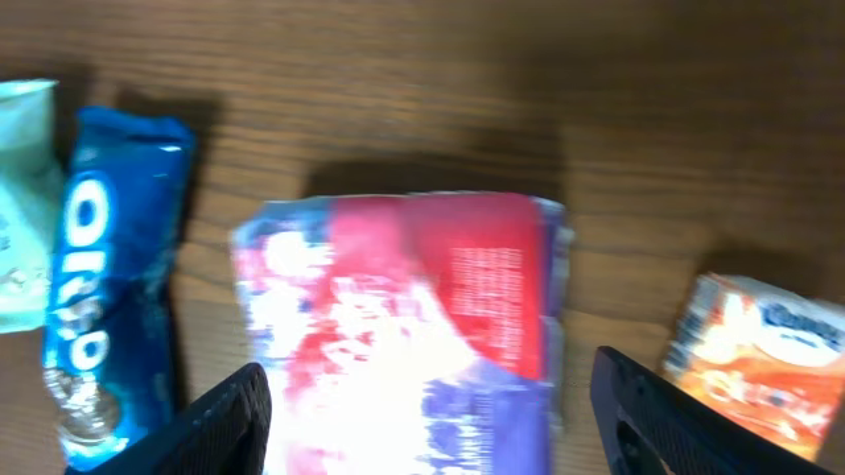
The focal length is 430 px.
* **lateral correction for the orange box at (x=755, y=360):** Right.
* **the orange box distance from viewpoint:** 15.8 cm.
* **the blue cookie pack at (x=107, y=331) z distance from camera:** 19.0 cm.
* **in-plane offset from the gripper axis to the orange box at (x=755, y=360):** 12.6 cm right, then 3.7 cm down.
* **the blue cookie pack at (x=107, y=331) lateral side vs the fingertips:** Left.
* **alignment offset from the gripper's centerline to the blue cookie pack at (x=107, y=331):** 13.9 cm left, then 4.7 cm down.
